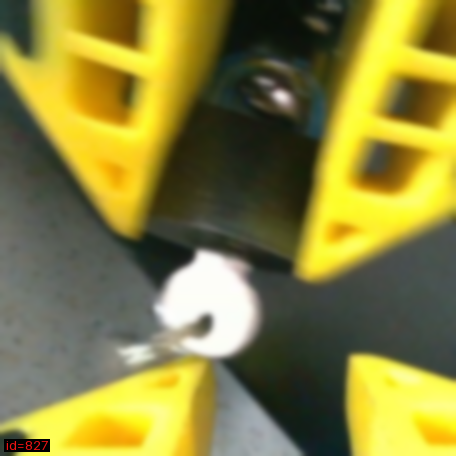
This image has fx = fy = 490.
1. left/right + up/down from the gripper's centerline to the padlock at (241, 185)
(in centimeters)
0.7cm to the left, 3.6cm up
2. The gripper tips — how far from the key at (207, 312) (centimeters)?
2.0cm
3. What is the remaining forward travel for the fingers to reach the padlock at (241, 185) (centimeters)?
1.0cm
